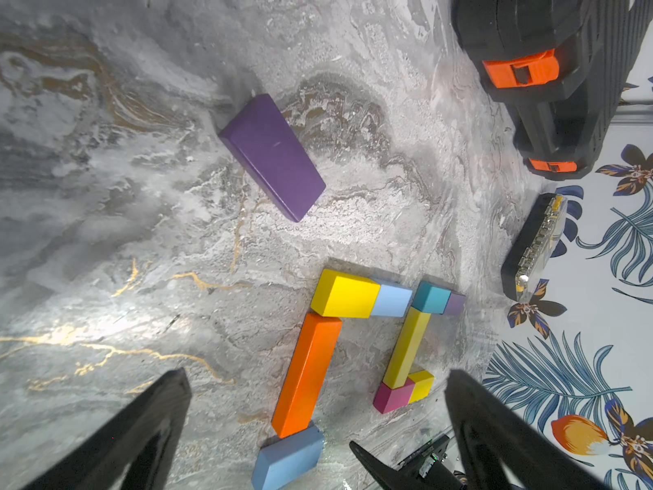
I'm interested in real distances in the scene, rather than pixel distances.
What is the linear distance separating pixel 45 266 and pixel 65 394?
0.189 ft

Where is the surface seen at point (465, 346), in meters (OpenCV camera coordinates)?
(0.250, 0.172, 0.515)

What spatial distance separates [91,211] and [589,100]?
0.464m

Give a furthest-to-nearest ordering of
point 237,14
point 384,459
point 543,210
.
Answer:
point 543,210 → point 384,459 → point 237,14

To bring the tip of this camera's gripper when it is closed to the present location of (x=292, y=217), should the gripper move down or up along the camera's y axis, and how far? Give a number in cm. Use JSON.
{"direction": "up", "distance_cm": 6.2}

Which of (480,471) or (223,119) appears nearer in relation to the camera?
(480,471)

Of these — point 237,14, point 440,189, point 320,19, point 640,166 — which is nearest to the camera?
point 237,14

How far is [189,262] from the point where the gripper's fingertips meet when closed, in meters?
0.087

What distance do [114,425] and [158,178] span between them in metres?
0.089

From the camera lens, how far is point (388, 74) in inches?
7.58

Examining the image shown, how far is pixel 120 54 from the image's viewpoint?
0.098 meters

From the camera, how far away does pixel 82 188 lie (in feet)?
0.336

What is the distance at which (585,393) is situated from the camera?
2.050ft

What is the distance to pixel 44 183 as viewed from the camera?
0.095 meters

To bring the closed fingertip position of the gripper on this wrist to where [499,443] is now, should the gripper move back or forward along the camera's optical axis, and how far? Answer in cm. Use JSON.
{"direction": "back", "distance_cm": 2.2}

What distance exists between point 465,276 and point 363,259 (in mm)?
249

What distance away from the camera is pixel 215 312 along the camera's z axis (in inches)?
6.19

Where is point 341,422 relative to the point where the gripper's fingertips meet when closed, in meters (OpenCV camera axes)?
(0.019, 0.126, 0.196)

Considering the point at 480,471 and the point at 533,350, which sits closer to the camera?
the point at 480,471

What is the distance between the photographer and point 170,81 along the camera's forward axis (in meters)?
0.110

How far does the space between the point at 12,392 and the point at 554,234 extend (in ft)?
2.380

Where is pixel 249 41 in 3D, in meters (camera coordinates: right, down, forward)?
(-0.037, -0.091, 0.126)

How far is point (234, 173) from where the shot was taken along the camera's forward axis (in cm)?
14.0

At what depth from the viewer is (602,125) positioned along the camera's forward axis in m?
0.362

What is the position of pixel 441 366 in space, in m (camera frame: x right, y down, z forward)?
(0.185, 0.182, 0.459)

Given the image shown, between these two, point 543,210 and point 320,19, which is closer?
point 320,19

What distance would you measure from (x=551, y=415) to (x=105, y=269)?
88.1 cm
